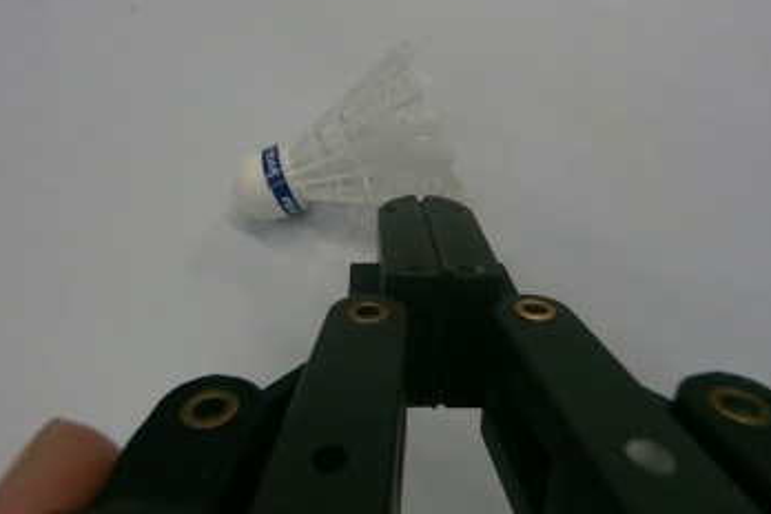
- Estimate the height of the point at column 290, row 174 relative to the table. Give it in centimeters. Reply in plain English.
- Its height is 2.3 centimetres.
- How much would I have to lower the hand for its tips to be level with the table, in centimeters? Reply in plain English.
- I'd estimate 5.4 centimetres.
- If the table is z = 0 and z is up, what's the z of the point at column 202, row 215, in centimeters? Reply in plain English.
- Its height is 0.0 centimetres.
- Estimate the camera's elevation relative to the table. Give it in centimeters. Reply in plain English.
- It's 15.2 centimetres up.
